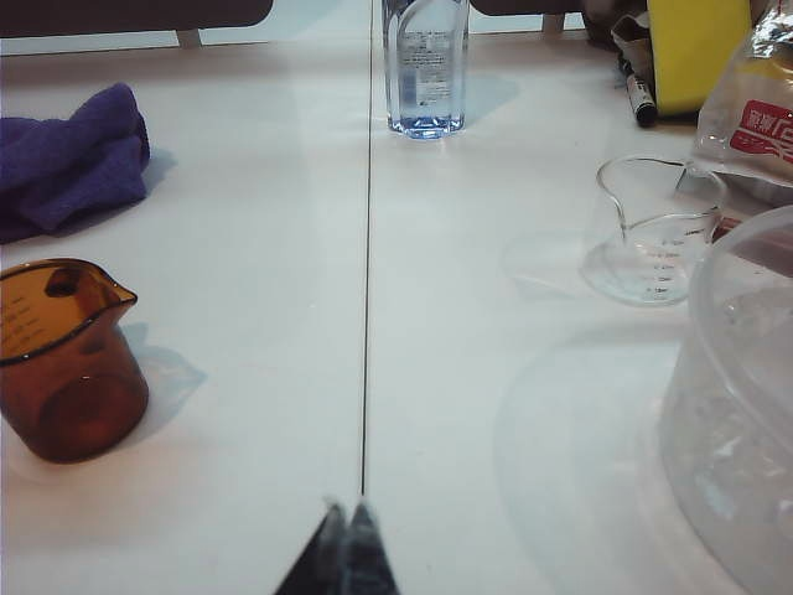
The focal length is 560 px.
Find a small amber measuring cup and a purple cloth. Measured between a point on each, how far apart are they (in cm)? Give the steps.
Small amber measuring cup: at (72, 384), depth ≈ 20.7 cm
Purple cloth: at (72, 167), depth ≈ 35.2 cm
Gap in the image plane ≈ 14.0 cm
Depth gap = 35.2 − 20.7 = 14.5 cm
Total distance = √(gap in the image plane² + depth gap²) = √(14.0² + 14.5²) = 20.2 cm
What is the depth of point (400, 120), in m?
0.44
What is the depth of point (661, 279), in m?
0.28
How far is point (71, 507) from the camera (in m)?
0.21
